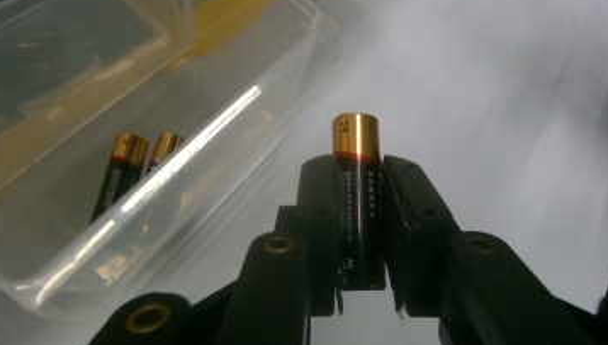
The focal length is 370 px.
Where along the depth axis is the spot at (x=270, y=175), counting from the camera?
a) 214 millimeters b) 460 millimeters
a

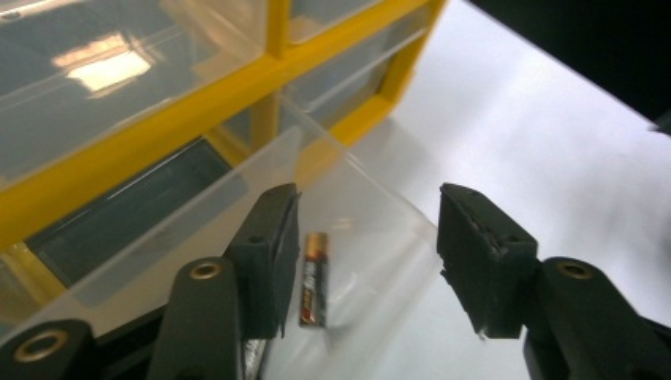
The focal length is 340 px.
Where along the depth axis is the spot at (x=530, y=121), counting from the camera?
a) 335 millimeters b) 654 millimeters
a

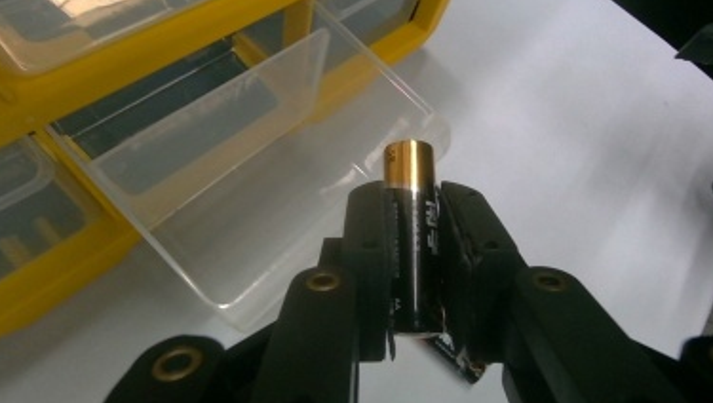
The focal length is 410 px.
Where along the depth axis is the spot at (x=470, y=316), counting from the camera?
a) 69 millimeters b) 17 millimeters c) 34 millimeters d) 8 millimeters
a

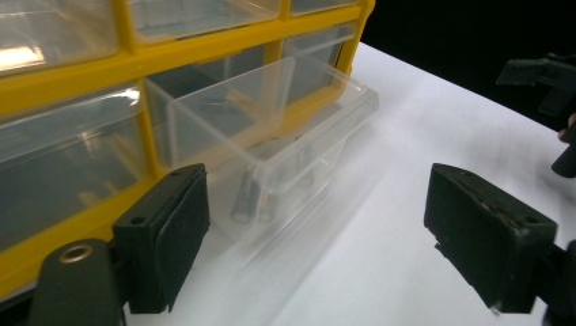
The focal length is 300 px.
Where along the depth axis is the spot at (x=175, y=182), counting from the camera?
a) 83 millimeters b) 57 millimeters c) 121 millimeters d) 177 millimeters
a

